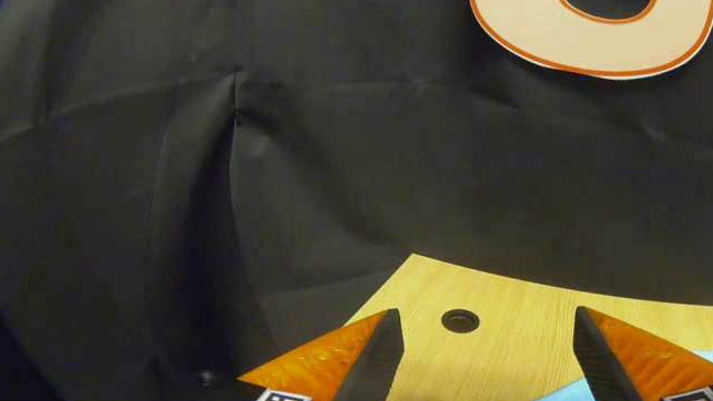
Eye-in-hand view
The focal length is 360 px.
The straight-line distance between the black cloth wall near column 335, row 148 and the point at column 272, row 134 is 10 centimetres.
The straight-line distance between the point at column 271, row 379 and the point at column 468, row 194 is 46 centimetres.
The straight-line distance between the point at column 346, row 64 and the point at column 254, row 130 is 17 centimetres.
